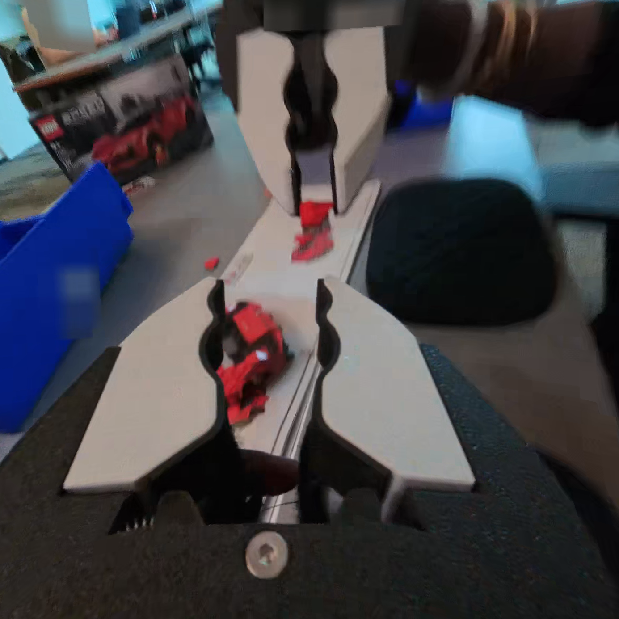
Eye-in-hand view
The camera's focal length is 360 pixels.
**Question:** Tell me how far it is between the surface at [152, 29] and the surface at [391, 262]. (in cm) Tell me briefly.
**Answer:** Roughly 306.4 centimeters.

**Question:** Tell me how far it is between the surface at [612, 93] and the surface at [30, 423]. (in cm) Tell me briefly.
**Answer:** Roughly 52.5 centimeters.

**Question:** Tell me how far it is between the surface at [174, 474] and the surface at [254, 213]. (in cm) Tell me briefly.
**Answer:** Roughly 40.3 centimeters.

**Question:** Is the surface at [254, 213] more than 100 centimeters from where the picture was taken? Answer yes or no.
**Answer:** No

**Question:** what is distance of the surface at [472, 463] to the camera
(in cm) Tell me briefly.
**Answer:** Looks like 6.9 centimeters.

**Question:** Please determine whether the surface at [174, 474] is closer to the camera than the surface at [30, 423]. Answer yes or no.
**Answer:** Yes

